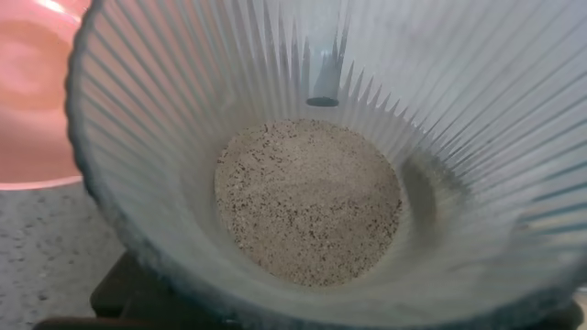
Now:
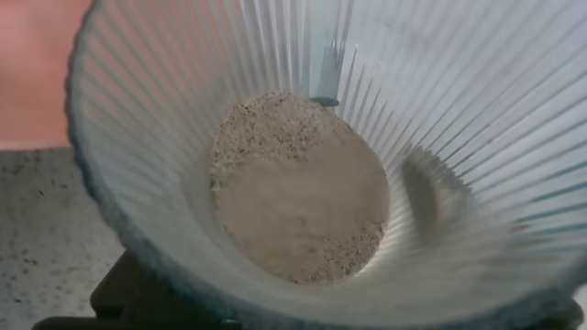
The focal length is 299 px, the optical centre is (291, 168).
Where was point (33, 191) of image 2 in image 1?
[105, 233]
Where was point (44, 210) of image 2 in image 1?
[115, 247]
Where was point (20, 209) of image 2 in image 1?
[98, 248]
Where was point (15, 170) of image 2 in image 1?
[90, 219]
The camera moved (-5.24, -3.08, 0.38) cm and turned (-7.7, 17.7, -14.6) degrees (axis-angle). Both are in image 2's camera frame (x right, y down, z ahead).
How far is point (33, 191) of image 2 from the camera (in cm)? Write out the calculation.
Match in image 1: (105, 233)
Lens distortion: small
With the camera's turn undone = (105, 233) rotated by (7.7, -17.7, 14.6) degrees = (-65, 128)
Shift in x = -65 − 33 = -98 px
Pixels from centre = -65 − 291 = -356 px
Depth = (focal length × move right − pixels from centre × move ahead) ÷ shift = (299 × (-5.24) − (-356) × 0.38) ÷ (-98) = (-1566.76 − (-135.28)) ÷ (-98) = -1431.48 ÷ (-98) = 14.6 cm
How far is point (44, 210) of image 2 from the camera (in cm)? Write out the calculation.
Match in image 1: (115, 247)
Lens distortion: small
With the camera's turn undone = (115, 247) rotated by (7.7, -17.7, 14.6) degrees = (-52, 149)
Shift in x = -52 − 44 = -96 px
Pixels from centre = -52 − 291 = -343 px
Depth = (focal length × move right − pixels from centre × move ahead) ÷ shift = (299 × (-5.24) − (-343) × 0.38) ÷ (-96) = (-1566.76 − (-130.34)) ÷ (-96) = -1436.42 ÷ (-96) = 15.0 cm
